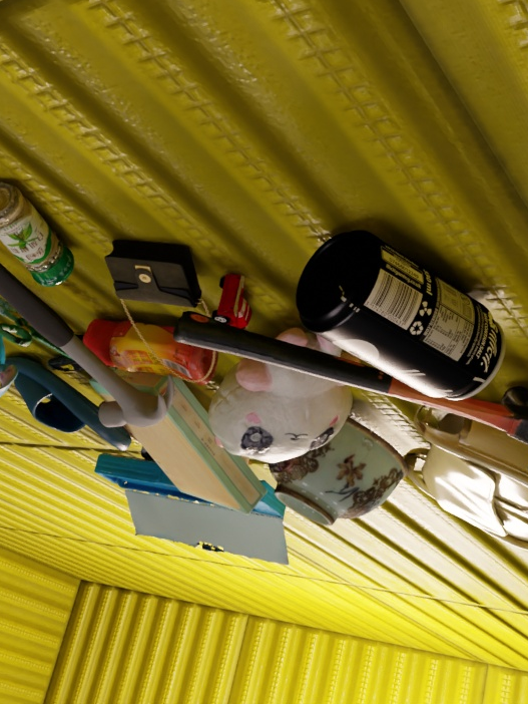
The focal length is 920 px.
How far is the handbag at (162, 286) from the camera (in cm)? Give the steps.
Edge pixels: (163, 242), (197, 382)
Real size ≈ 12.9 cm
Size in the image = √((197 - 163)² + (382 - 242)²) = 144 px
Distance from the camera = focal length × real size / size in the image = 920 × 12.9 / 144 = 82.4 cm
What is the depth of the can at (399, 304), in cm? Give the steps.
Edge pixels: (307, 262), (496, 371)
Real size ≈ 16.0 cm
Size in the image = √((496 - 307)² + (371 - 262)²) = 218 px
Distance from the camera = focal length × real size / size in the image = 920 × 16.0 / 218 = 67.5 cm
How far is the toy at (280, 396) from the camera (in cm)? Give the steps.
Edge pixels: (215, 438), (340, 352)
Real size ≈ 14.2 cm
Size in the image = √((340 - 215)² + (438 - 352)²) = 152 px
Distance from the camera = focal length × real size / size in the image = 920 × 14.2 / 152 = 85.9 cm
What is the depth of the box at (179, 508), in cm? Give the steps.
Edge pixels: (95, 470), (284, 507)
Real size ≈ 25.7 cm
Size in the image = √((284 - 95)² + (507 - 470)²) = 193 px
Distance from the camera = focal length × real size / size in the image = 920 × 25.7 / 193 = 122.5 cm
